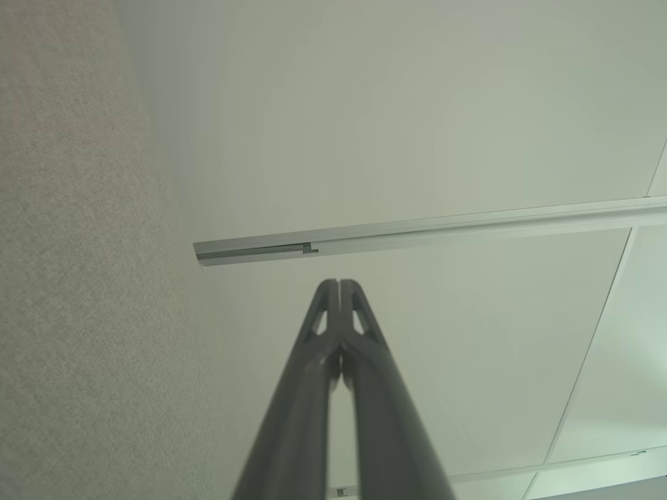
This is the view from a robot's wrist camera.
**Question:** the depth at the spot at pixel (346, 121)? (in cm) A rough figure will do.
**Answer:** 63

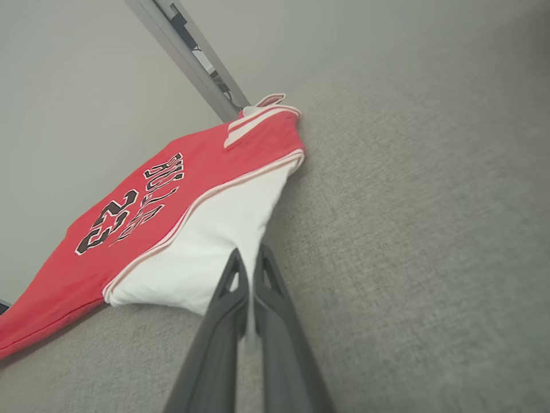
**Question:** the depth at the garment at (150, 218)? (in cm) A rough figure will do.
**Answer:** 21

